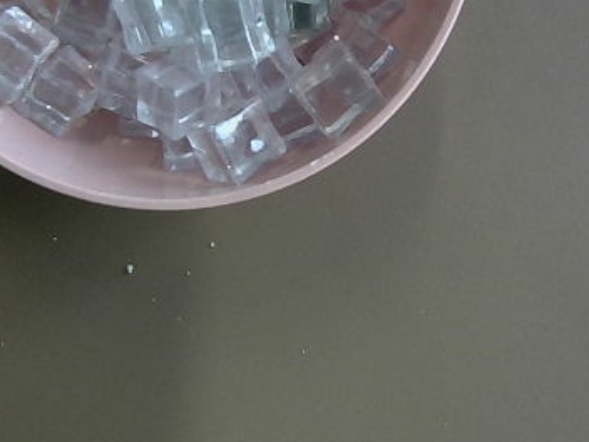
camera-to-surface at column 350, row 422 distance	351 mm
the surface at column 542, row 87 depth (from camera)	340 mm
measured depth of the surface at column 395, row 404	350 mm
